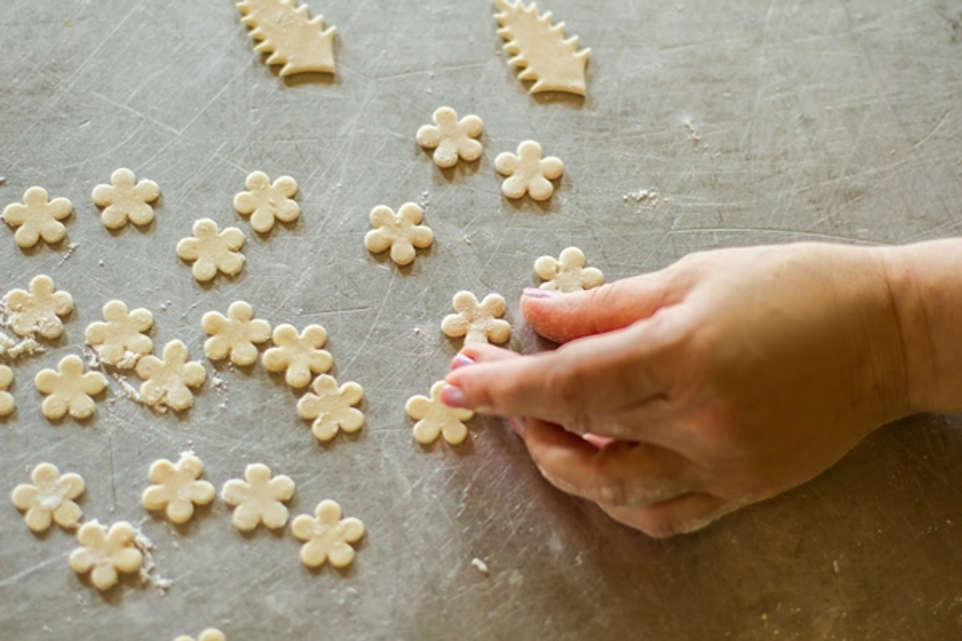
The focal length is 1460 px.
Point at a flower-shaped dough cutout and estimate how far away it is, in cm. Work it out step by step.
Position in the image: (327, 536)
Edge pixels: (291, 528), (358, 540)
Apparent size = sqrt((358 - 291)^2 + (540 - 528)^2) = 68 px
Real size ≈ 2.5 cm
Depth = focal length * real size / apparent size = 1460 * 2.5 / 68 = 53.7 cm
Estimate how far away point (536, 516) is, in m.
0.54
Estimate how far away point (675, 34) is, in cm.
62.1
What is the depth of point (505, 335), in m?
0.56
